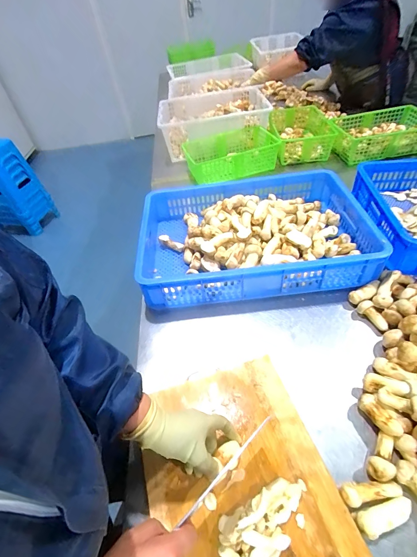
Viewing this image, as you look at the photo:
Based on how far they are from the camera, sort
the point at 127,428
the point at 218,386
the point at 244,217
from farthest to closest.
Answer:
the point at 244,217 > the point at 218,386 > the point at 127,428

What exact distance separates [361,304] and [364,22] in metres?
1.810

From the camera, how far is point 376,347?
61.4 centimetres

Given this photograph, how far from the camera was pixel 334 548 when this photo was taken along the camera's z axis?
0.385 m

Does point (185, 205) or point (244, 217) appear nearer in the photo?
point (244, 217)

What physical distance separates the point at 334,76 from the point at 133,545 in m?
2.311

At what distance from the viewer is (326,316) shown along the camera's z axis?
0.670 meters

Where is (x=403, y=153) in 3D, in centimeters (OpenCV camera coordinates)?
(80.1, -51.2, 119.9)

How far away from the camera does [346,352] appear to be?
1.988 feet

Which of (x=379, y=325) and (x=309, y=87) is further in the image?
(x=309, y=87)

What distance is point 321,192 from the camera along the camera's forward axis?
3.092 ft

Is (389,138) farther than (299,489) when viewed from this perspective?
Yes

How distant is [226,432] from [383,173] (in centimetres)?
96.8

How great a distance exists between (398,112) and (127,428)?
164.0 cm

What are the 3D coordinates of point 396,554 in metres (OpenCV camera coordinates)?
(0.261, 0.384, 0.391)

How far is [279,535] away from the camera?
38.6cm

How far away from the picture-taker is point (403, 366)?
54.9 centimetres

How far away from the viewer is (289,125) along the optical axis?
1.504 m

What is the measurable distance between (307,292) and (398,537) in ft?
1.506

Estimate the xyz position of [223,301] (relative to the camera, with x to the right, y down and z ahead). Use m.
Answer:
(0.036, 0.059, 0.715)

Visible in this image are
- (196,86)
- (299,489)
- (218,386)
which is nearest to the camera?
(299,489)

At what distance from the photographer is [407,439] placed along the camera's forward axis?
17.96 inches

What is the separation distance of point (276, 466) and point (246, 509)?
3.14 inches
